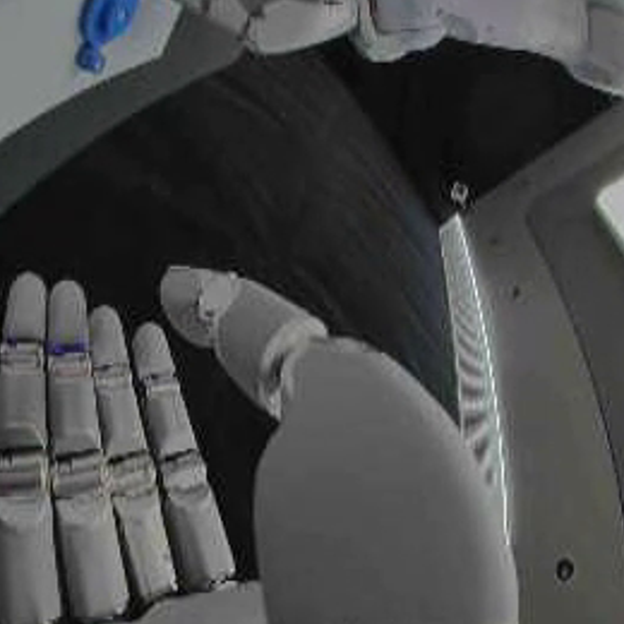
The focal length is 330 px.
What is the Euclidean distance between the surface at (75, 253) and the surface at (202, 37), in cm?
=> approximately 40.1 cm
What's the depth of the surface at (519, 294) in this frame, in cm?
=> approximately 217.3 cm
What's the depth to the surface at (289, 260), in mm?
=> approximately 1123 mm
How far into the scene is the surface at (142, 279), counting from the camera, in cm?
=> approximately 67.0 cm
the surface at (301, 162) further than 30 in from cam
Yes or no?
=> yes
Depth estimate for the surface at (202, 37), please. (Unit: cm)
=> approximately 45.4 cm
